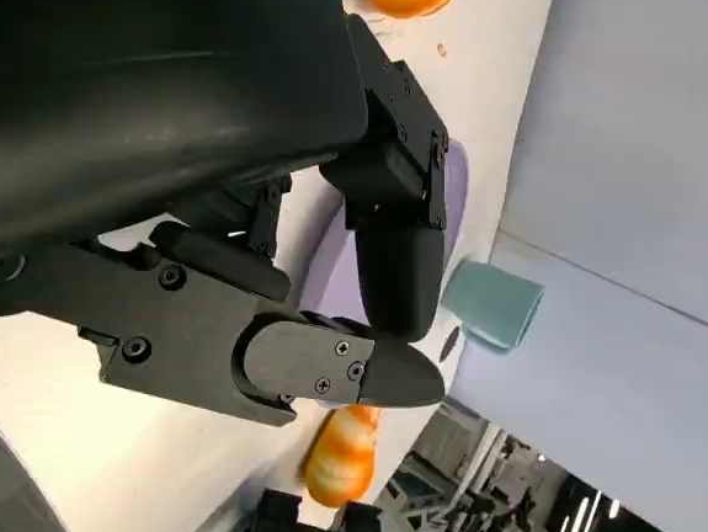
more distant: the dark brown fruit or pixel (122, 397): not in the image
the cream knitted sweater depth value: no cream knitted sweater in this image
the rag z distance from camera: not visible
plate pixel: (458, 187)
